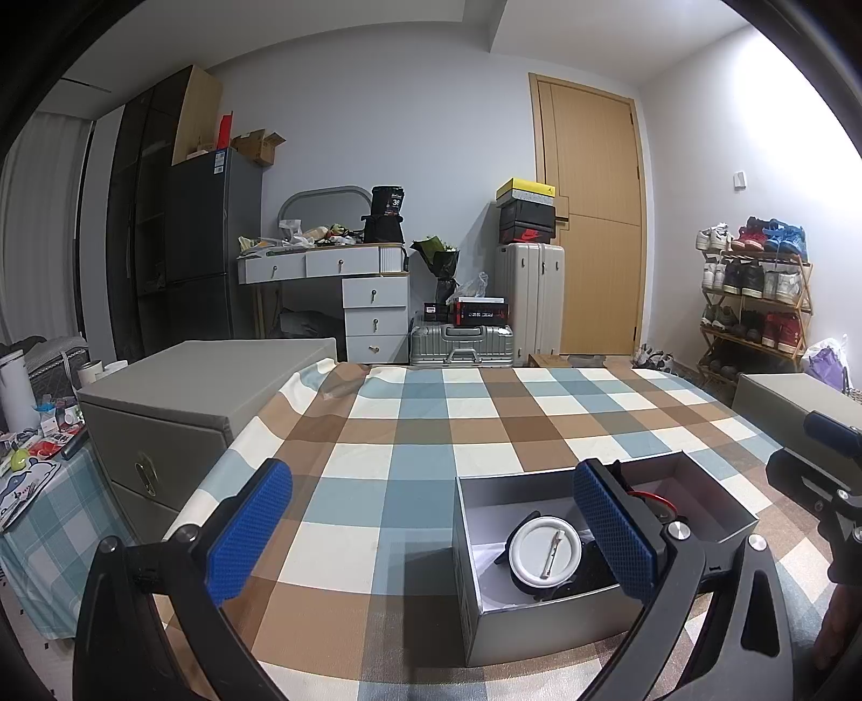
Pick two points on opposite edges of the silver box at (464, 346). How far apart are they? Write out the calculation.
Real span ≈ 48.0 cm
Opposite edges: (409, 340), (513, 352)
Span in pixels = √((513 - 409)² + (352 - 340)²) = 105 px
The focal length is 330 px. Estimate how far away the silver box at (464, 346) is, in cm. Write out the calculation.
Depth = focal length · real span / span in pixels = 330 · 48.0 / 105 = 150.9 cm
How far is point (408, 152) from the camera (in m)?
1.821
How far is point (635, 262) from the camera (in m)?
2.061
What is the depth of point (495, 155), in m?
1.840
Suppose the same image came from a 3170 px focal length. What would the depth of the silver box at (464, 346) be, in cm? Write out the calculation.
Depth = focal length · real span / span in pixels = 3170 · 48.0 / 105 = 1449.1 cm
